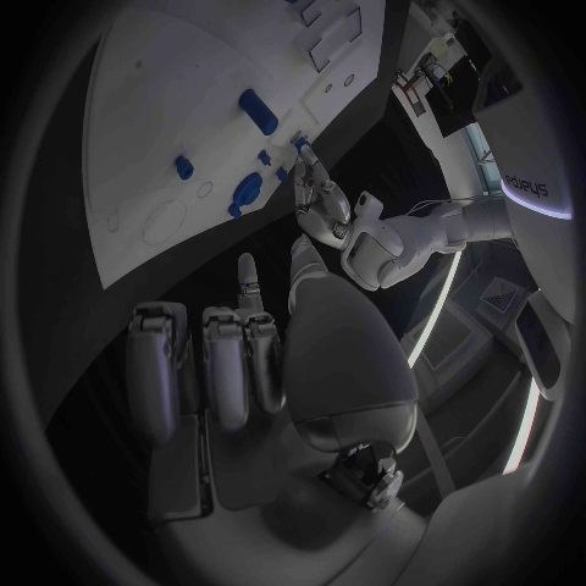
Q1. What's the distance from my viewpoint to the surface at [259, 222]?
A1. Approximately 53.4 centimeters.

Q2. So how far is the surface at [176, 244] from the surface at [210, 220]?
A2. Somewhere around 6.7 centimeters.

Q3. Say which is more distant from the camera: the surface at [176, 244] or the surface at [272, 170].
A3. The surface at [272, 170] is the more distant one.

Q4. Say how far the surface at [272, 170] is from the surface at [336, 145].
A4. I get 31.3 centimeters.

